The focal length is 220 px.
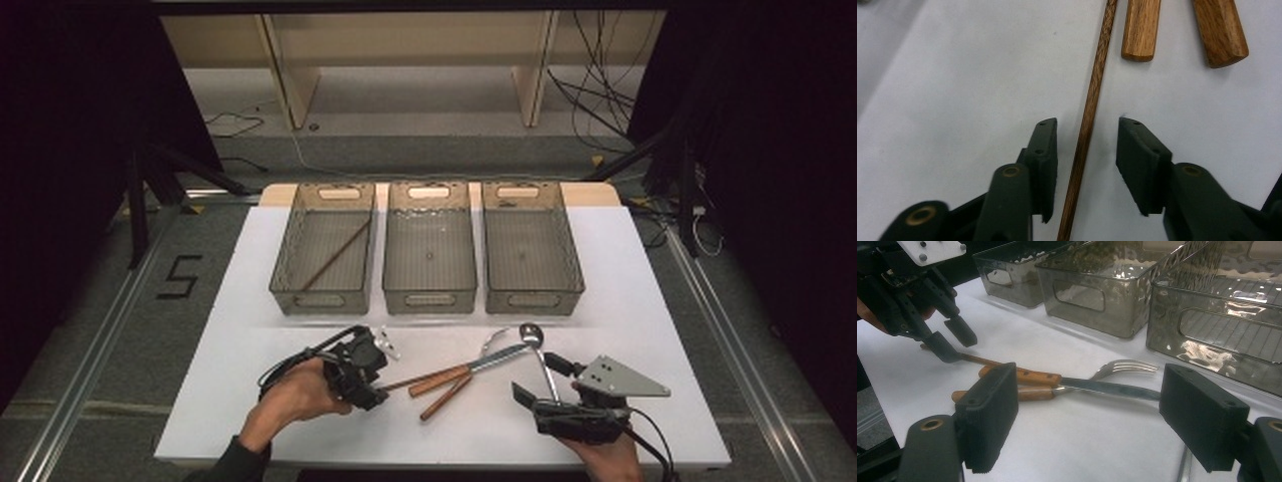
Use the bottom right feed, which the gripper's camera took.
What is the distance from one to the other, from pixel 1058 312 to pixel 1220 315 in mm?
205

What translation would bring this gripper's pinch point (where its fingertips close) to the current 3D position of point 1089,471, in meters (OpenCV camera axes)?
(0.006, 0.073, 0.045)

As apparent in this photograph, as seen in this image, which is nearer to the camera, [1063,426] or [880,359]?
[1063,426]

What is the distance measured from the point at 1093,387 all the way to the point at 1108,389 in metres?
0.01

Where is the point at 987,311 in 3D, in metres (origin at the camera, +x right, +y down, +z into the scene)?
(-0.147, -0.091, 0.392)

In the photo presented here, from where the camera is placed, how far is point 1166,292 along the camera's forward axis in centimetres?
20.2

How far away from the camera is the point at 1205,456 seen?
0.246 feet

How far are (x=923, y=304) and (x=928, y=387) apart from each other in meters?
0.10

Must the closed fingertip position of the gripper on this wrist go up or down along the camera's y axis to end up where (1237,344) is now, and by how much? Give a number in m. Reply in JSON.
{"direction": "up", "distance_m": 0.021}

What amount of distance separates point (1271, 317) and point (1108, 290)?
0.14 meters

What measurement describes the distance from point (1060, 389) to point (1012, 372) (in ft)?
0.40

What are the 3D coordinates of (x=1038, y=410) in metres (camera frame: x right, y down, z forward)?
(-0.029, 0.046, 0.206)

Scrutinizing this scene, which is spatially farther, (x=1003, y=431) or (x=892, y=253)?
(x=892, y=253)

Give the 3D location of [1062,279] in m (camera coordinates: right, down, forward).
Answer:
(-0.009, -0.105, 0.280)

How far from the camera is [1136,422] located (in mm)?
184

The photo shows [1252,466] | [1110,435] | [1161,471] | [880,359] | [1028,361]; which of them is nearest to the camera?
[1252,466]

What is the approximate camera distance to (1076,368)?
0.24 metres

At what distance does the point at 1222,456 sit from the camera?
7.1 cm

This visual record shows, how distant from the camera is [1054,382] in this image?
20.9cm

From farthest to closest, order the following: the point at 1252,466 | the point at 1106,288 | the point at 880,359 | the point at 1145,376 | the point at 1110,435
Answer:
the point at 880,359
the point at 1106,288
the point at 1145,376
the point at 1110,435
the point at 1252,466

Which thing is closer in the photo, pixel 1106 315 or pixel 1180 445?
pixel 1180 445

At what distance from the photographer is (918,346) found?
324mm

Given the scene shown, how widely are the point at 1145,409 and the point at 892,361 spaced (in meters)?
0.34

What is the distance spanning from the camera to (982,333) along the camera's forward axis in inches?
13.09

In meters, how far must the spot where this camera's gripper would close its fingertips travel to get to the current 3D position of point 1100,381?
0.12

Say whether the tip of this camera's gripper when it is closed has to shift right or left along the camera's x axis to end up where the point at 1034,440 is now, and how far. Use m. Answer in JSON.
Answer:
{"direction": "left", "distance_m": 0.038}

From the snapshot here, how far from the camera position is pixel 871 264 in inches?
7.54
